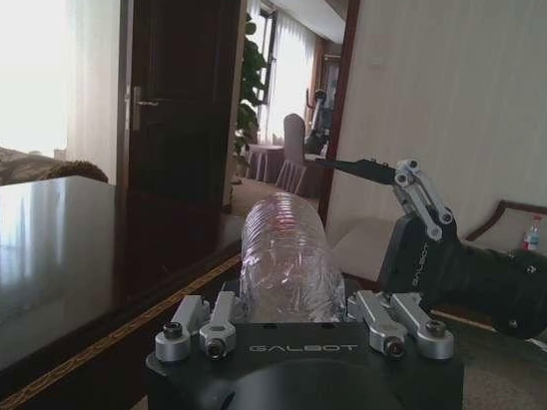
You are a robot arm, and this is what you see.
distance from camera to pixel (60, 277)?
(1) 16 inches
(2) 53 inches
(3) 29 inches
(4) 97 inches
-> 1
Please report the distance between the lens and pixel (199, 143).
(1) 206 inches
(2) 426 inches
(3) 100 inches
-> 3
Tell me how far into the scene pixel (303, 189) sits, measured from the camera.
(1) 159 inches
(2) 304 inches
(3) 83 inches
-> 1
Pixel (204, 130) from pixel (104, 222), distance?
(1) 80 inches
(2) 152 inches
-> 1
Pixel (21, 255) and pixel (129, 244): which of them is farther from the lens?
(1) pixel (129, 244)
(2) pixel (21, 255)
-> 1
